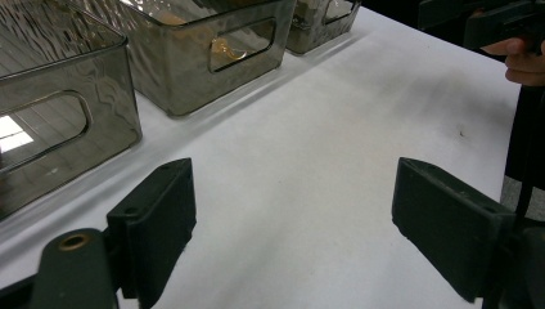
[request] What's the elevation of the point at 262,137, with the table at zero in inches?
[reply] 0 inches.
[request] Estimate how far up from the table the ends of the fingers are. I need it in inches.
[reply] 3 inches.
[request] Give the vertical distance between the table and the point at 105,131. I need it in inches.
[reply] 1 inch.
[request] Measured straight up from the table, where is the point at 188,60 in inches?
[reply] 2 inches.
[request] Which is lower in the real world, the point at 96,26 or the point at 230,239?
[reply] The point at 230,239.
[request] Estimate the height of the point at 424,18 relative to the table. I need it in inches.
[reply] 3 inches.
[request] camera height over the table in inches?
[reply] 6 inches.
